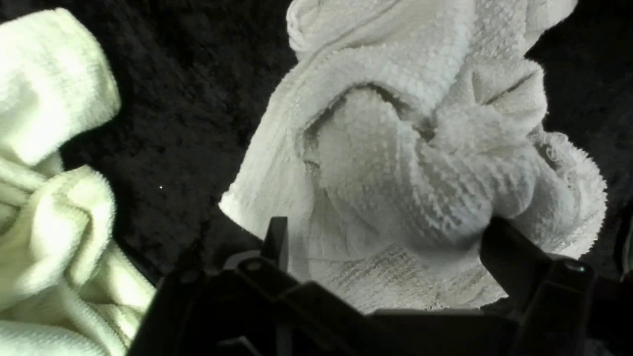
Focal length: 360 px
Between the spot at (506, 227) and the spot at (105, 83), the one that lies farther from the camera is the spot at (105, 83).
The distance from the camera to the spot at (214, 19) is 0.19 m.
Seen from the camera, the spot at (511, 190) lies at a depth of 0.13 m.
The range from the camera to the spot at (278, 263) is 0.13 m.
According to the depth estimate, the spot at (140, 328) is 0.09 m from the camera.
